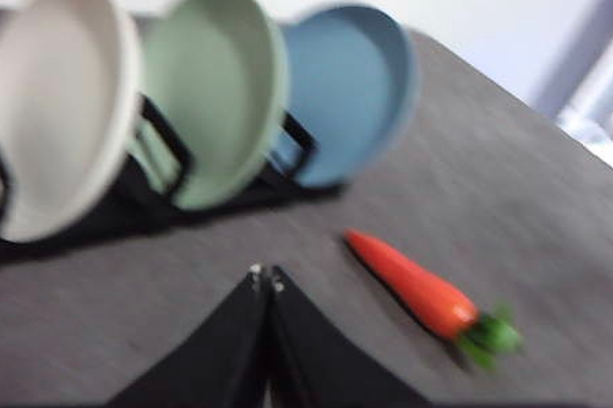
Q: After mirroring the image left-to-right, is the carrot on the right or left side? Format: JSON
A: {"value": "left"}
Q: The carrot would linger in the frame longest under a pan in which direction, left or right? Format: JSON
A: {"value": "right"}
